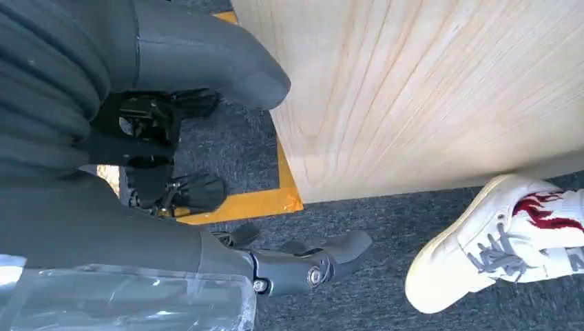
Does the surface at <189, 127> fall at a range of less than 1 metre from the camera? Yes.
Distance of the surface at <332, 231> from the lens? Approximately 0.762 metres.
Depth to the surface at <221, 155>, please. Approximately 0.838 metres.
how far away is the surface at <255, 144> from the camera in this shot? Approximately 0.843 metres.
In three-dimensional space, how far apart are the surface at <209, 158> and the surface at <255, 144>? Approximately 0.133 metres.
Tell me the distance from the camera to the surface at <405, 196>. Approximately 0.771 metres.
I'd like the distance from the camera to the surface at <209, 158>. Approximately 0.837 metres.
